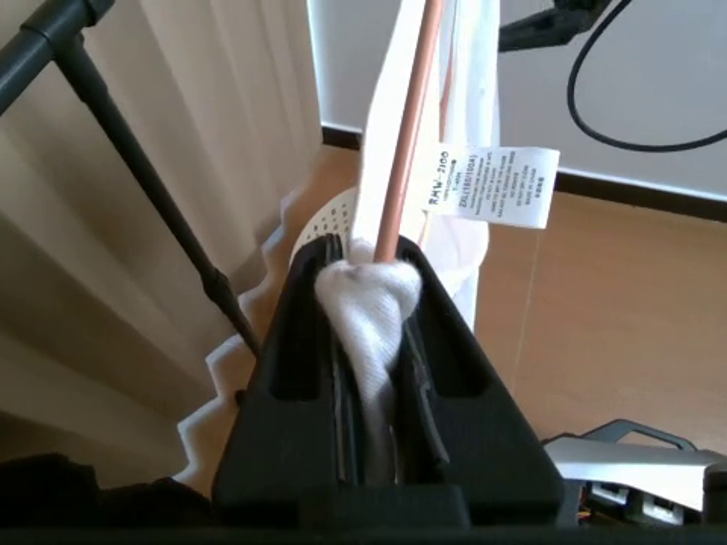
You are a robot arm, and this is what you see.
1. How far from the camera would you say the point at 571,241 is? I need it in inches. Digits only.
60.8
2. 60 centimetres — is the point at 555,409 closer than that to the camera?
No.
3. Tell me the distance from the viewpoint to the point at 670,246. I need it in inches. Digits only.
59.5
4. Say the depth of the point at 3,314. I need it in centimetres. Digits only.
61.3
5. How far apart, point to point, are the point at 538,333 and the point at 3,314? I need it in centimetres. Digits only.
125.5
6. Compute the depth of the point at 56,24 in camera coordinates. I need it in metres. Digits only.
0.306
